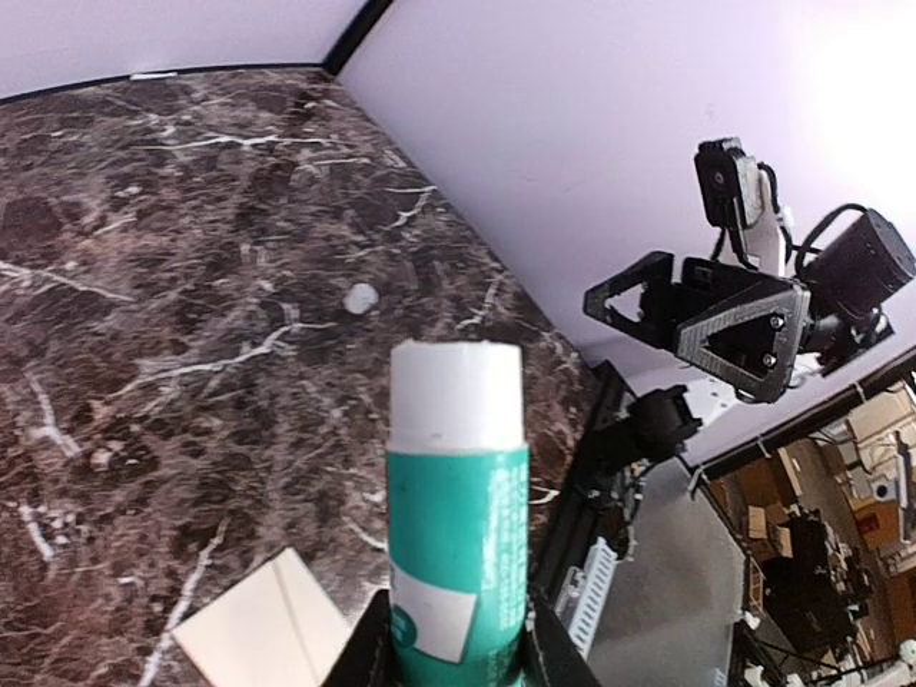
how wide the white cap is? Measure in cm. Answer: 2.1 centimetres
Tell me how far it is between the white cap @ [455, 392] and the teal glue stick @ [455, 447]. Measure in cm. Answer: 0.8 centimetres
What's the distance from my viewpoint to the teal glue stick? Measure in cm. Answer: 7.1 centimetres
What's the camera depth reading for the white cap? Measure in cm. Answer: 7.2 centimetres
